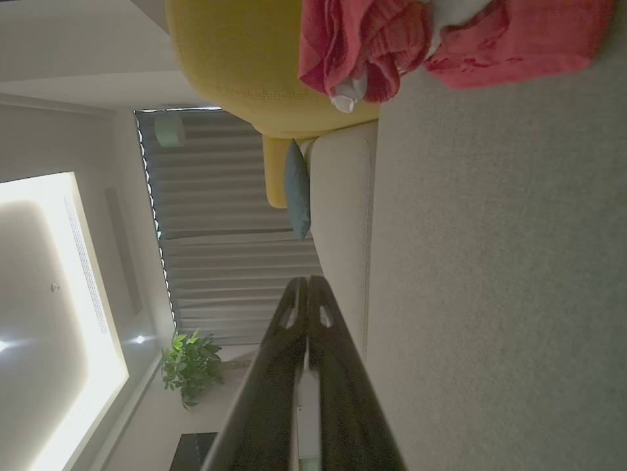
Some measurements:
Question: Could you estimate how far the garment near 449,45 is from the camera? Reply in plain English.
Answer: The garment near 449,45 appears at a camera distance of 6.8 in.

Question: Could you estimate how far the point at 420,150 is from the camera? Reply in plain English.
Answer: The point at 420,150 appears at a camera distance of 10.4 in.

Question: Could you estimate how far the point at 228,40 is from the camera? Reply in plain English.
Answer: The point at 228,40 appears at a camera distance of 19.3 in.

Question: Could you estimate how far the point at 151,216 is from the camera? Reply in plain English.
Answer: The point at 151,216 appears at a camera distance of 149.7 in.

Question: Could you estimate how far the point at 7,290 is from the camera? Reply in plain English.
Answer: The point at 7,290 appears at a camera distance of 80.6 in.

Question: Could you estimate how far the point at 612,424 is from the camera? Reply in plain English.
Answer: The point at 612,424 appears at a camera distance of 4.5 in.

